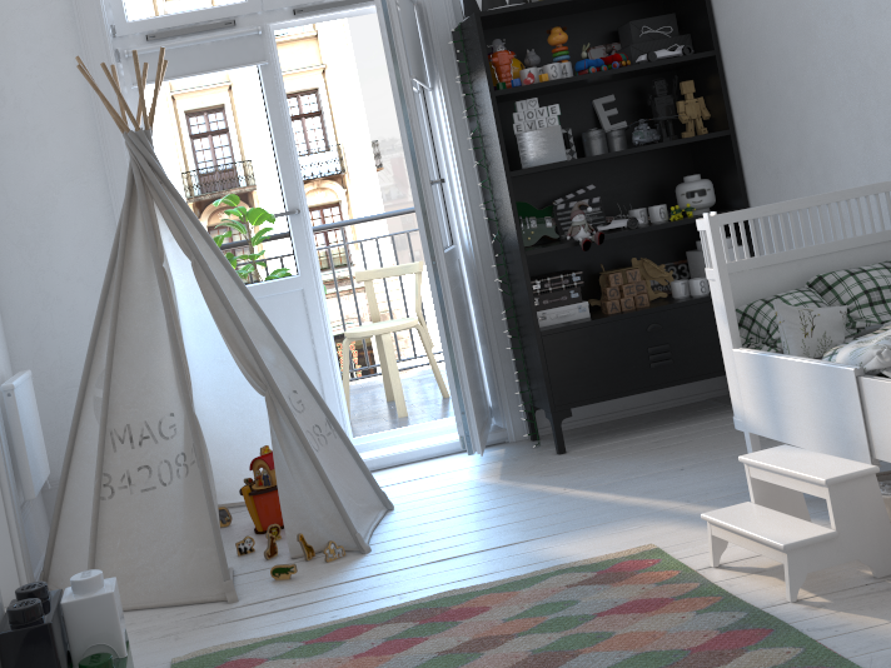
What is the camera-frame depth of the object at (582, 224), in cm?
414.8
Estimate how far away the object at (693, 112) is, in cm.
433.7
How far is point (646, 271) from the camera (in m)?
4.351
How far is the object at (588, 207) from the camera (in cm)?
442.1
